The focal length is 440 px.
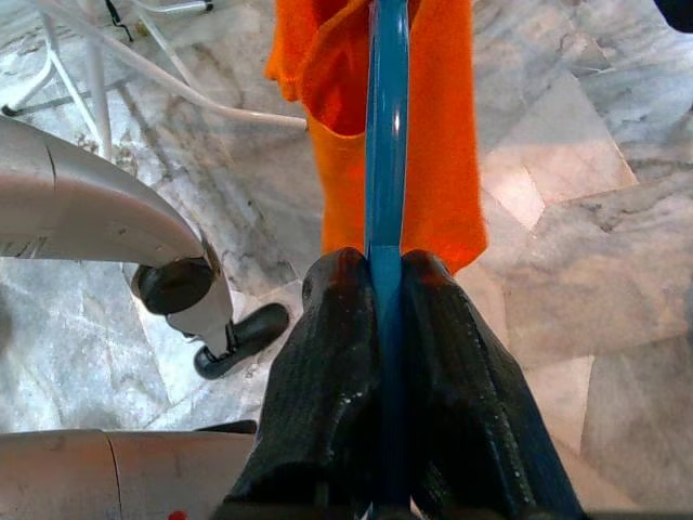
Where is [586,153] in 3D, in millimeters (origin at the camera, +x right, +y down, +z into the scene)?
(479, -207, 878)

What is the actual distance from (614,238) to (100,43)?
92.3 cm

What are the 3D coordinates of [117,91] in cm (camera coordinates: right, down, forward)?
(-55.0, -39.4, 104.1)

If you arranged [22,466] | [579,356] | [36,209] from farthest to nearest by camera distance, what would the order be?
1. [579,356]
2. [36,209]
3. [22,466]

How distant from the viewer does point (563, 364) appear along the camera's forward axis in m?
0.721

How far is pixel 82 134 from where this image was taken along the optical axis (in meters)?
0.997

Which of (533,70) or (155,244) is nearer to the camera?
(155,244)

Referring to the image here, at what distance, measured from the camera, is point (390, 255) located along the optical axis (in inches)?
3.45

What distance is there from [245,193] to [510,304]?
1.808 ft

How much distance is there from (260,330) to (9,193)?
49.8 cm

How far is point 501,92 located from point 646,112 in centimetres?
29.3

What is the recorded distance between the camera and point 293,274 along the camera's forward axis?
811mm

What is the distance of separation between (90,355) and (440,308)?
0.883 metres

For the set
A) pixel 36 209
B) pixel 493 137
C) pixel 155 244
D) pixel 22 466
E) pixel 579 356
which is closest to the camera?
pixel 22 466

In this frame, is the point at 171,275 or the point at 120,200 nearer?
the point at 120,200

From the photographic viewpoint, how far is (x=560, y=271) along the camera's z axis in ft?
2.572

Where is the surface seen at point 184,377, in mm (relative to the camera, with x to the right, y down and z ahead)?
(-282, 209, 755)

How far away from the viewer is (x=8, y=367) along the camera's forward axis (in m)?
0.801

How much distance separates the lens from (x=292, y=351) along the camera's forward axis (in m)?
0.067

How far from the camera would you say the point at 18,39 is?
1161 mm

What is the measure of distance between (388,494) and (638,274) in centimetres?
86.9

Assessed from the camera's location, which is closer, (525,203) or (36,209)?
(36,209)

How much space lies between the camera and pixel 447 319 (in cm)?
6.8
